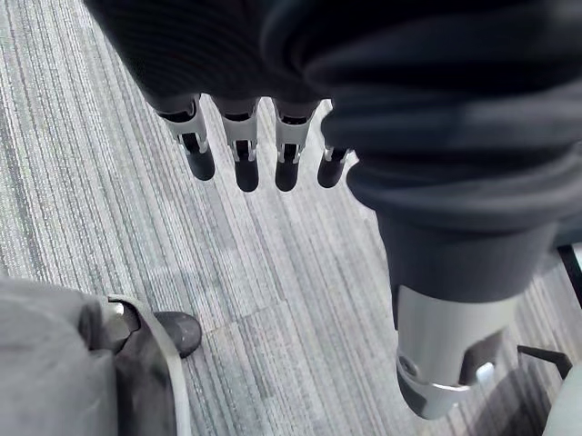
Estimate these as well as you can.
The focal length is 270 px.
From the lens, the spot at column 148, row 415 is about 0.097 meters away.
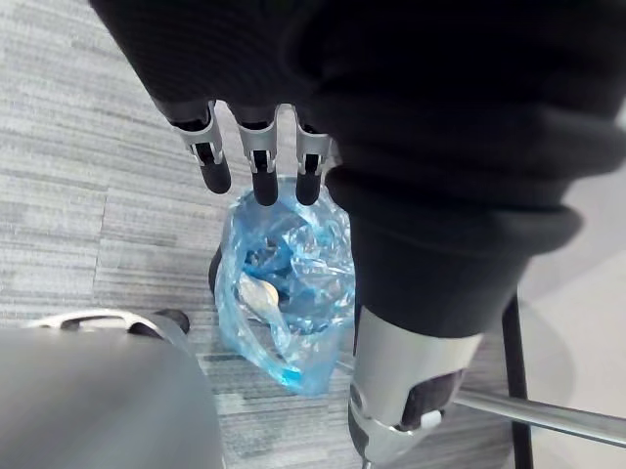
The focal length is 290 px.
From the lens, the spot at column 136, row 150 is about 0.546 meters away.
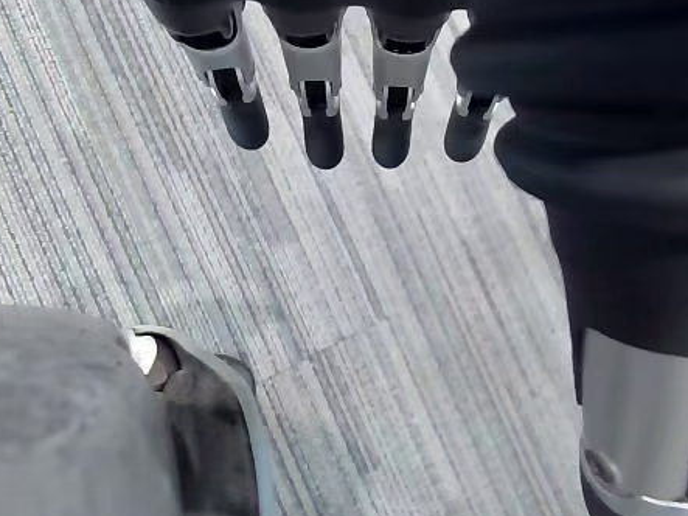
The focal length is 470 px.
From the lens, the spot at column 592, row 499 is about 0.096 meters away.
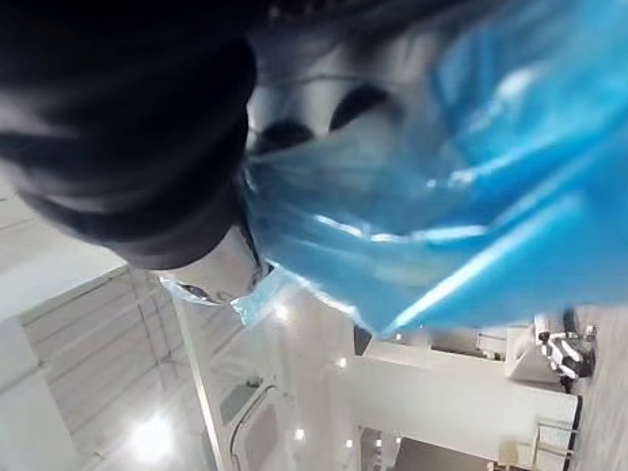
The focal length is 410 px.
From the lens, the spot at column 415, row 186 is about 0.074 meters away.
